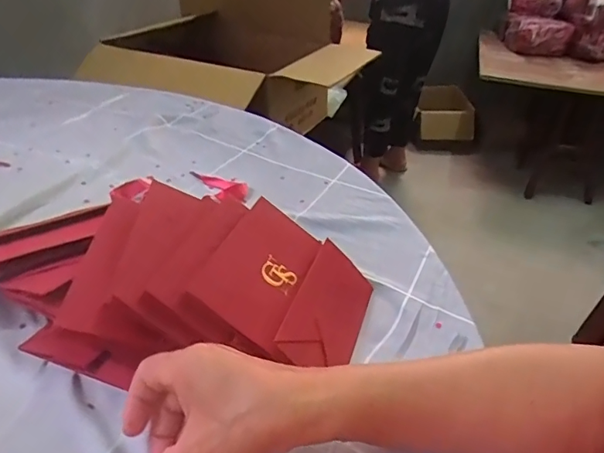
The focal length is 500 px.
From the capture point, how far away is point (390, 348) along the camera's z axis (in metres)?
0.424

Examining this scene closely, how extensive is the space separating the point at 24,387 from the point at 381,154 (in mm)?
2414

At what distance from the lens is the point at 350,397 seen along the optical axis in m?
0.285

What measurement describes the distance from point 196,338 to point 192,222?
0.364 ft

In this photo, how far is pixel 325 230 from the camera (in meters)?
0.575

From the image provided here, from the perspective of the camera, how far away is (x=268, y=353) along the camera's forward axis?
36.4 centimetres

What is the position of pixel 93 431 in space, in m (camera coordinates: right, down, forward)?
(-0.140, 0.139, 0.351)

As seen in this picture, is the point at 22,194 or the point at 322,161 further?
the point at 322,161

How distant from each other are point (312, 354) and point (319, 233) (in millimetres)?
221

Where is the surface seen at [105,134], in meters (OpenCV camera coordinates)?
(-0.303, -0.144, 0.802)

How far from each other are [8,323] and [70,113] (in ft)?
1.777

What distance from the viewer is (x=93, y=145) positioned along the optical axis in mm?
757

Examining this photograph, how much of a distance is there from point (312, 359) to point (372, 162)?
7.883 feet

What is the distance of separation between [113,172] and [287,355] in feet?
1.404

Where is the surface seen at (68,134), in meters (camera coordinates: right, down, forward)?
(-0.355, -0.141, 0.794)

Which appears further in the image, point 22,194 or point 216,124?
point 216,124

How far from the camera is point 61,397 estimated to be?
0.376 meters

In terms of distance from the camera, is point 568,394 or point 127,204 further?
point 127,204

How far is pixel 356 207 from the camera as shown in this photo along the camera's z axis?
0.617 m

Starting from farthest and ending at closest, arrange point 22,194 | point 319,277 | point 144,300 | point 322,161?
1. point 322,161
2. point 22,194
3. point 319,277
4. point 144,300

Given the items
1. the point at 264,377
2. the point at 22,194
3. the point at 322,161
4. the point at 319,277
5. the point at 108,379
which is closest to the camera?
the point at 264,377

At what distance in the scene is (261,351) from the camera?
0.363 m

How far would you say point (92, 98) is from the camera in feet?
3.150
